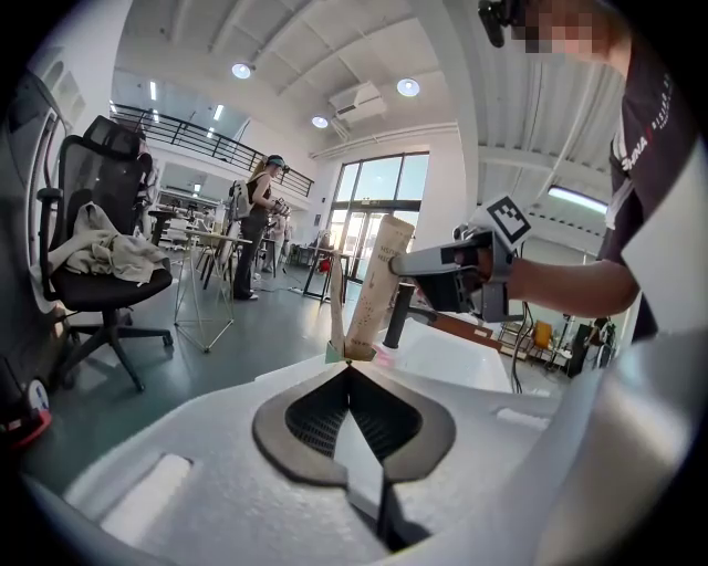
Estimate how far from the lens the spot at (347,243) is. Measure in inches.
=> 220.0 inches
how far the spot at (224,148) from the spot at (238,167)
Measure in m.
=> 0.825 metres
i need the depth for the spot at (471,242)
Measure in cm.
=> 17.0 centimetres
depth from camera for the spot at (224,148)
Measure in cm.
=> 356.8 centimetres
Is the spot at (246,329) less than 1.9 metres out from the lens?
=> Yes
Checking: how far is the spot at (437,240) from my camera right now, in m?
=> 3.621 metres
